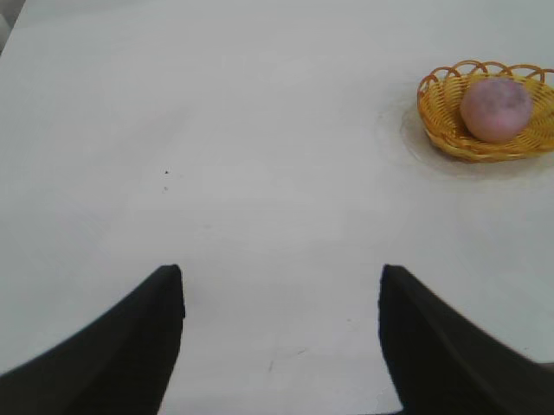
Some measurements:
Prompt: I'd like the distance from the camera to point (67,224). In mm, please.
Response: 399 mm.

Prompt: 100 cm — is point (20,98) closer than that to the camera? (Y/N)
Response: Y.

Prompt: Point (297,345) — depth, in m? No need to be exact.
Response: 0.34 m.

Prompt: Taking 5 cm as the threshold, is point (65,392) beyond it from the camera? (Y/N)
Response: Y.

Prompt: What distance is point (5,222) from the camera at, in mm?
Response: 400 mm.

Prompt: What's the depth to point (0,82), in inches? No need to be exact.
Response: 20 in.

